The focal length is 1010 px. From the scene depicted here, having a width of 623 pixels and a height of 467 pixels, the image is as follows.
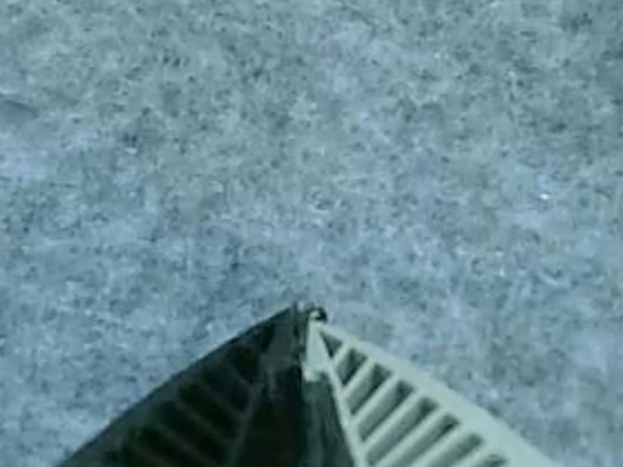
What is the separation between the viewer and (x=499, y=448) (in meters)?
0.10

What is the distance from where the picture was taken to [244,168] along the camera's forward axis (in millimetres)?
133

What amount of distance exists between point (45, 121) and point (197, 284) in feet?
0.10

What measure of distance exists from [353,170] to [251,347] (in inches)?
1.09

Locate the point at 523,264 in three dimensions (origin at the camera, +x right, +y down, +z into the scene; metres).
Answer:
(0.028, 0.004, 0.132)

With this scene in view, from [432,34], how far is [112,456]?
67 mm

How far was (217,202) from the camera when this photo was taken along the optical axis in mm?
134

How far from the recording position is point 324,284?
133mm

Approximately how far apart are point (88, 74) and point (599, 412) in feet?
0.26

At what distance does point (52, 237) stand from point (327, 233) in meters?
0.04

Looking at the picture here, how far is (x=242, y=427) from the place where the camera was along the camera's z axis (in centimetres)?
10.7

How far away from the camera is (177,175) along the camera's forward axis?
0.13 meters

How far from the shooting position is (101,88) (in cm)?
13.4

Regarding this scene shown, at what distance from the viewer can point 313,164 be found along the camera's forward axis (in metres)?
0.13

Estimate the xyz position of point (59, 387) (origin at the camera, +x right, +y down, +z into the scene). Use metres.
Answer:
(-0.033, 0.020, 0.135)

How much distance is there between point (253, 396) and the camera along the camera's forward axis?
0.11m

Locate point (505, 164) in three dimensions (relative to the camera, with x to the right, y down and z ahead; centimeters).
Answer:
(2.6, -0.9, 13.2)
